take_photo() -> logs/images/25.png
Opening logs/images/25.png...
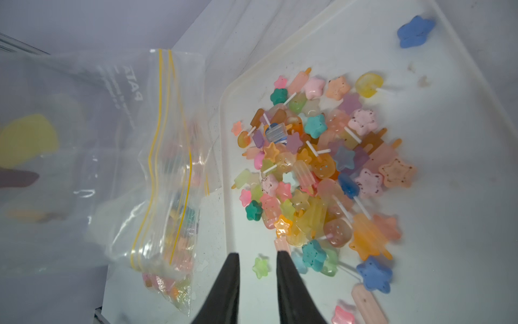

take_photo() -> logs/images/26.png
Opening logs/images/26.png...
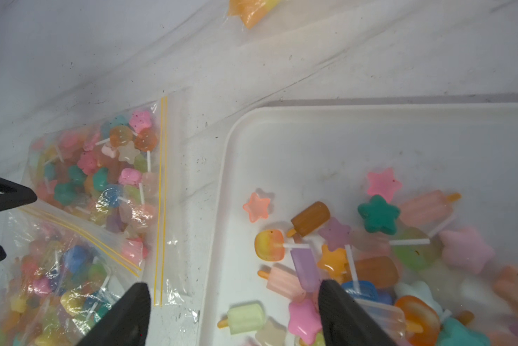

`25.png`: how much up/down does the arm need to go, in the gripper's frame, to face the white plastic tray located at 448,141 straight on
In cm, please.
3.8cm up
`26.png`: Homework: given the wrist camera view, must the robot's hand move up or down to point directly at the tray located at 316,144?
up
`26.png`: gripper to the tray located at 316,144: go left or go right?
right
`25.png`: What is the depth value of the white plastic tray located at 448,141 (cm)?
13.6cm
